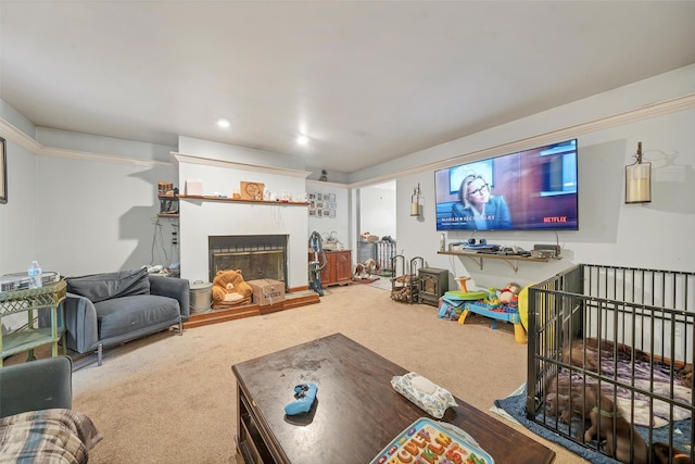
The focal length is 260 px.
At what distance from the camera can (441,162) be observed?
4242 mm

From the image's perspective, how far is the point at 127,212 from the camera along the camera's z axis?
3.95 m

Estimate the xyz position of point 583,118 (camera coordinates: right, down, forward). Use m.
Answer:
(2.56, -1.23, 2.82)

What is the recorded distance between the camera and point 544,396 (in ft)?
5.42

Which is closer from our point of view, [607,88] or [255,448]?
[255,448]

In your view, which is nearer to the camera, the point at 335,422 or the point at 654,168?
the point at 335,422

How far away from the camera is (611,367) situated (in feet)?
6.79

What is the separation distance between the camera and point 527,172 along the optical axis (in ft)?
10.1

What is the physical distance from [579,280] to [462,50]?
8.54 feet

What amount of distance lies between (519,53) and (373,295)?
3.86m

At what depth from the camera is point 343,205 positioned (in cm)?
636

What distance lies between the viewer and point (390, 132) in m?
3.72

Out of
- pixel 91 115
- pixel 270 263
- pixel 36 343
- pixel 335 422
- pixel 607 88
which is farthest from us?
pixel 270 263

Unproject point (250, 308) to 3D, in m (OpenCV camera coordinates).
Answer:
(-1.40, 1.09, 3.73)

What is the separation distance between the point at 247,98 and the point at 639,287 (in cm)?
433

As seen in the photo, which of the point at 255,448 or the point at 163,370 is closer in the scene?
the point at 255,448

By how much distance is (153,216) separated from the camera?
4.12 metres

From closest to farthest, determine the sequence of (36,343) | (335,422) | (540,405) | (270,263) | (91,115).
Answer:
1. (335,422)
2. (540,405)
3. (36,343)
4. (91,115)
5. (270,263)

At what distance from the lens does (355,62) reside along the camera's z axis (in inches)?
85.0

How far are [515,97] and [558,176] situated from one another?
99 cm

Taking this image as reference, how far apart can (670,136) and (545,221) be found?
3.83ft

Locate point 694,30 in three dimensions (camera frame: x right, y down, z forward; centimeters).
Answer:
(247, -143, 185)

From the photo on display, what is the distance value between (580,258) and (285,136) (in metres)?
4.03
